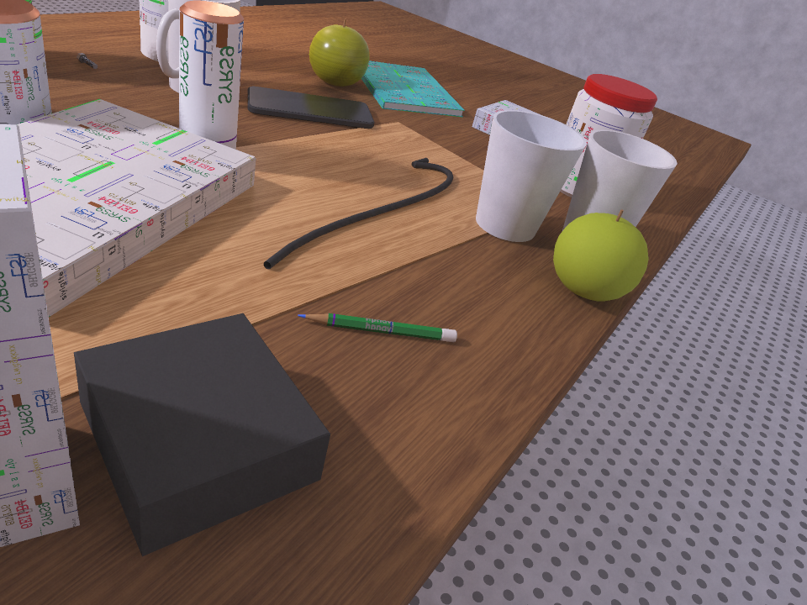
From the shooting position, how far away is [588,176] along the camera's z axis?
0.56 metres

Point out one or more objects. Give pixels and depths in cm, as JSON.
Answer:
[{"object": "book", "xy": [117, 190], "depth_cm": 46.2}, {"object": "box", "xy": [197, 427], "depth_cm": 29.4}]

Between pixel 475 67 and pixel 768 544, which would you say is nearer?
pixel 475 67

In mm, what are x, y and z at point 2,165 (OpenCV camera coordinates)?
(-132, -45, 203)

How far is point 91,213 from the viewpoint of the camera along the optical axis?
0.43 metres

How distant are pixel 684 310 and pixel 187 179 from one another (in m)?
1.70

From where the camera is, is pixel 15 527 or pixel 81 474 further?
pixel 81 474

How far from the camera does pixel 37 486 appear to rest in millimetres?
256

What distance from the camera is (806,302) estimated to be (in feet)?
6.78

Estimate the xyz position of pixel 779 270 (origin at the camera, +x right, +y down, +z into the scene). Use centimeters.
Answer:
(136.7, -11.8, 223.5)

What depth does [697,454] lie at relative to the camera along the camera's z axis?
1.35 meters

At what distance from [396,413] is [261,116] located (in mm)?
466

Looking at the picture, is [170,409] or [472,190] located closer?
[170,409]

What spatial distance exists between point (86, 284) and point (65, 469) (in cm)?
18.0

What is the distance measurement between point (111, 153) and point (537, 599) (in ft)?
2.95

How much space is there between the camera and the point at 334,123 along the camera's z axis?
73.5 centimetres

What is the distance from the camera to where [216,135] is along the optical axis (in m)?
0.57

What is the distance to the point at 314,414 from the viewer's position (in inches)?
12.46
